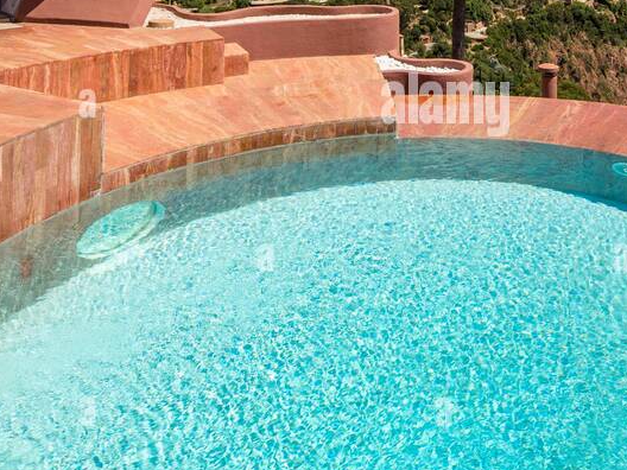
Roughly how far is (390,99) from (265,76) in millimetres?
2568

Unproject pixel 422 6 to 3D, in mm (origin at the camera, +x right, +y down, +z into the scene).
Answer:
(7011, -14764, 51155)

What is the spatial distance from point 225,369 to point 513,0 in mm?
61089

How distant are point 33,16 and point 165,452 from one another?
40.4 feet

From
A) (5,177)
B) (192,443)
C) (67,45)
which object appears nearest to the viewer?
(192,443)

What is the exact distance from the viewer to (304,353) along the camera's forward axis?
25.6 feet

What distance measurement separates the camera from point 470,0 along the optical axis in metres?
52.3

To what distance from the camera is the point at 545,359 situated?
24.5ft

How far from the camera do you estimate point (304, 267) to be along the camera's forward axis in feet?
31.3

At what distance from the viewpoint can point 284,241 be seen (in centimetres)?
1026

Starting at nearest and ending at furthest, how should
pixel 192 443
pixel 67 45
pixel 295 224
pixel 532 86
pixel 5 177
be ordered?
pixel 192 443 < pixel 5 177 < pixel 295 224 < pixel 67 45 < pixel 532 86

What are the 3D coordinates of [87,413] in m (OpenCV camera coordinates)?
(-1.77, 1.41, 7.11)

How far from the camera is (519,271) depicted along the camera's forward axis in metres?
9.21

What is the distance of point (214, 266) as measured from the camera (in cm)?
967

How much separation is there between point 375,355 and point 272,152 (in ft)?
17.8

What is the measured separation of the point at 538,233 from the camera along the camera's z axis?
405 inches

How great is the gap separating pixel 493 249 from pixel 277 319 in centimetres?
296

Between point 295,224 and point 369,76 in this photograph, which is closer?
point 295,224

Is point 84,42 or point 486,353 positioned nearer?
point 486,353

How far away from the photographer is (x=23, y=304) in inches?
357

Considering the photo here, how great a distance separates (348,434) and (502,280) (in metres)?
3.18

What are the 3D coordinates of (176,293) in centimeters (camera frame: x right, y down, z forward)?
(-140, 60, 905)
